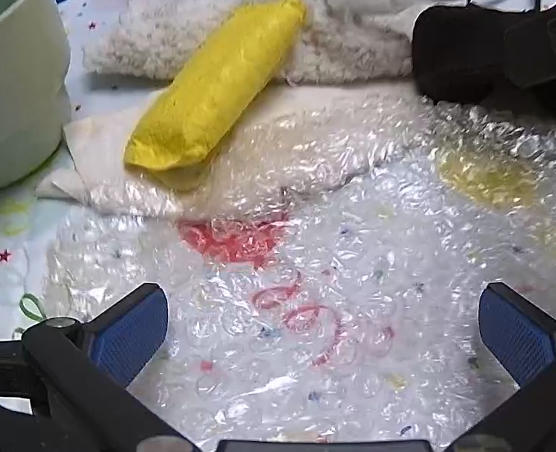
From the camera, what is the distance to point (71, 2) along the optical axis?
293mm

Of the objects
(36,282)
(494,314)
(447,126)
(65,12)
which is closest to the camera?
(494,314)

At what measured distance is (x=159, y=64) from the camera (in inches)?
9.03

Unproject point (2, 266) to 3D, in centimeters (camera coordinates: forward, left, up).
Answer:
(18.7, 10.5, -1.8)

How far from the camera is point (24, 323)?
0.570ft

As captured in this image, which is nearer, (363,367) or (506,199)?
(363,367)

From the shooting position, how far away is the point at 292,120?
214 millimetres

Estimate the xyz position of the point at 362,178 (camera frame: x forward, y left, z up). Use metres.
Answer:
(0.203, -0.032, 0.018)

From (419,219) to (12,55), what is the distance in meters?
0.16

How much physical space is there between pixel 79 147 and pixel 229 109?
0.07 meters

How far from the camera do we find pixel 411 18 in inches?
8.72

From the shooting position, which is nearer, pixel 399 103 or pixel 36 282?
pixel 36 282

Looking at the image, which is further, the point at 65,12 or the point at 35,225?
the point at 65,12

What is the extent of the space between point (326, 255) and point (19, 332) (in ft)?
0.36

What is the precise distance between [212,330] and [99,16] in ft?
0.67

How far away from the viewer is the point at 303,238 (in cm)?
19.0

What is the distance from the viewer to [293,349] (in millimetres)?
167

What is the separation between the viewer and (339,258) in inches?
7.28

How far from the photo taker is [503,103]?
8.37 inches

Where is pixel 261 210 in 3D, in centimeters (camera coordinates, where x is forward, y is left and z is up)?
(19.6, 0.6, 0.6)

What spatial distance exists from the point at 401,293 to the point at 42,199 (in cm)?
14.2

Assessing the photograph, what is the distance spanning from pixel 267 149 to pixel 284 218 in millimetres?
29

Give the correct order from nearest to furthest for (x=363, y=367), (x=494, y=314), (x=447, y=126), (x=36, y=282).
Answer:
1. (x=494, y=314)
2. (x=363, y=367)
3. (x=36, y=282)
4. (x=447, y=126)
